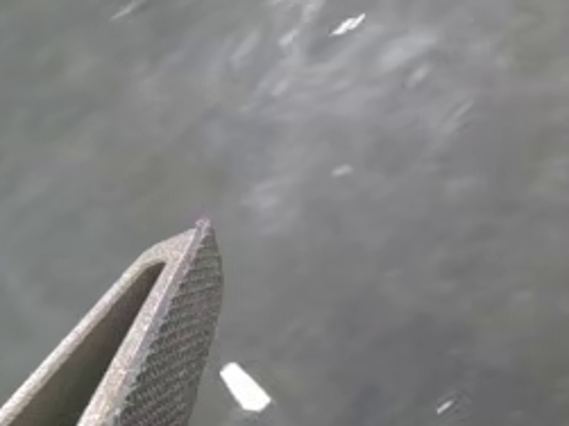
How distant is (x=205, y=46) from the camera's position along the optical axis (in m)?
0.331

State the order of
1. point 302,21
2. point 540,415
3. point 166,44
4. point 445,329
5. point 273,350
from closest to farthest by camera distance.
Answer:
1. point 540,415
2. point 445,329
3. point 273,350
4. point 302,21
5. point 166,44

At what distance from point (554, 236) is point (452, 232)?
0.119ft

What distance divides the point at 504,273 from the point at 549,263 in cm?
1.6

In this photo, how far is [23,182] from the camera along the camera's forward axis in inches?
13.67

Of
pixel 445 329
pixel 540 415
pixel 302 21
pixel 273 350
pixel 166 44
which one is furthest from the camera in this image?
pixel 166 44

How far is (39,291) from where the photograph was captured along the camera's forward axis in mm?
324

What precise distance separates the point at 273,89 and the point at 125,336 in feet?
0.692

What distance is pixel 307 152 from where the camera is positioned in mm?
293

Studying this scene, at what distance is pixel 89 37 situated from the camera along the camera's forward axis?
14.15 inches

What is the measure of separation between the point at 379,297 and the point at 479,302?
0.036 metres

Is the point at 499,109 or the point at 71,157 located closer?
the point at 499,109

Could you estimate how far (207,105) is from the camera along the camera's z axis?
321mm

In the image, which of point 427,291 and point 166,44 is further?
point 166,44

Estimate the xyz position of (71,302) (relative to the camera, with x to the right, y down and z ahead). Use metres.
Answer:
(-0.083, 0.037, 0.316)

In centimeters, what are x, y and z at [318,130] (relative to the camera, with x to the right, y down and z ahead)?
(1.4, -3.2, 29.4)

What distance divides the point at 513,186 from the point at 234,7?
0.148 m

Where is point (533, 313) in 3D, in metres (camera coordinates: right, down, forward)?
(0.083, 0.033, 0.234)

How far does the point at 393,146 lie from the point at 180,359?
0.574 ft

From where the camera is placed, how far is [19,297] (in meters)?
0.327

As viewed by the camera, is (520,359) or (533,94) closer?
(520,359)

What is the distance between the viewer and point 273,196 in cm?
29.3

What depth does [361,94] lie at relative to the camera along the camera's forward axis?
0.955 feet
